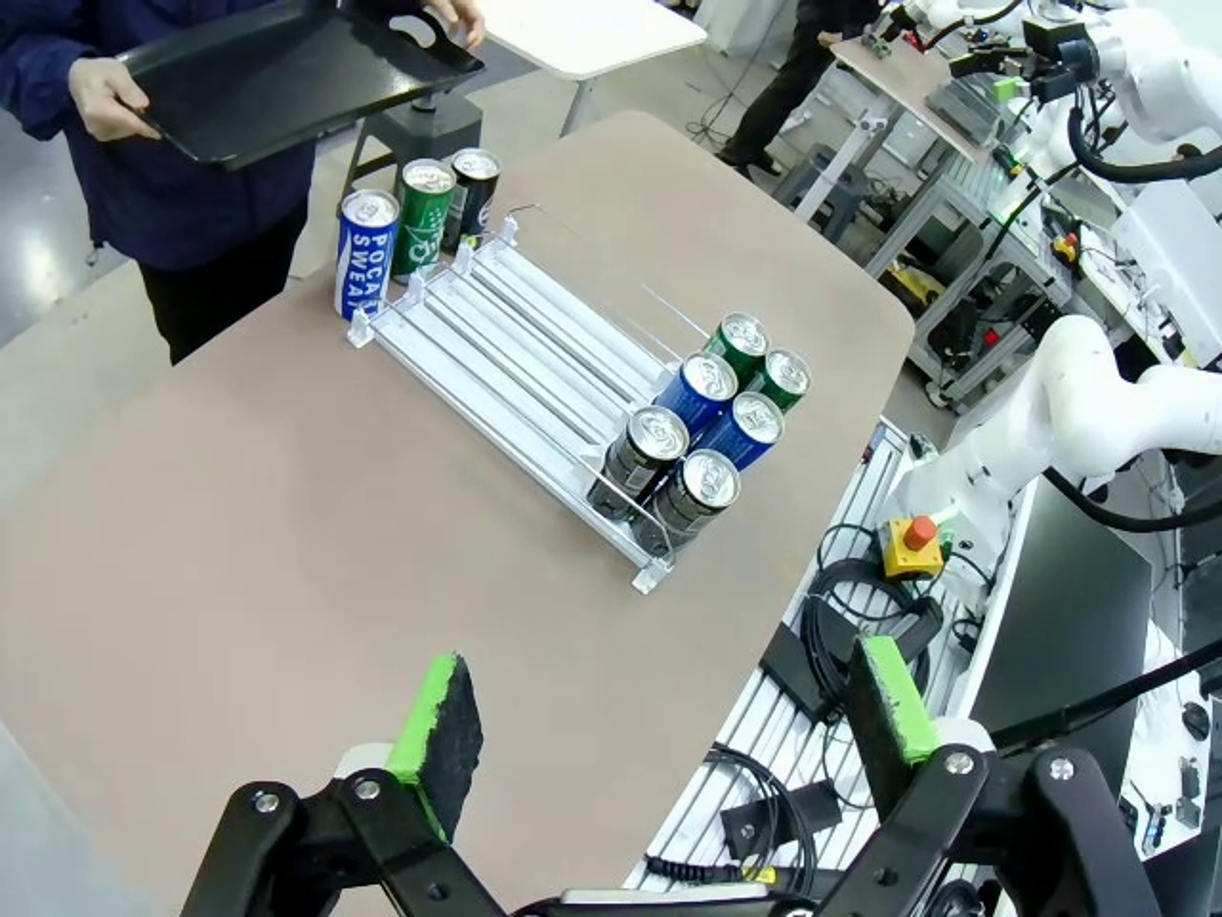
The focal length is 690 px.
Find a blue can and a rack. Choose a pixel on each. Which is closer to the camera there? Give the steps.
Blue can: pixel (701, 386), depth ≈ 57.3 cm
Rack: pixel (548, 371), depth ≈ 69.9 cm
Depths: 57.3 < 69.9
Closer to the camera: blue can
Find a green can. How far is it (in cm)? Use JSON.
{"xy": [426, 190], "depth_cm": 59.6}
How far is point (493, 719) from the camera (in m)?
0.518
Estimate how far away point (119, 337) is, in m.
1.438
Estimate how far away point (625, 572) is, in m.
0.626
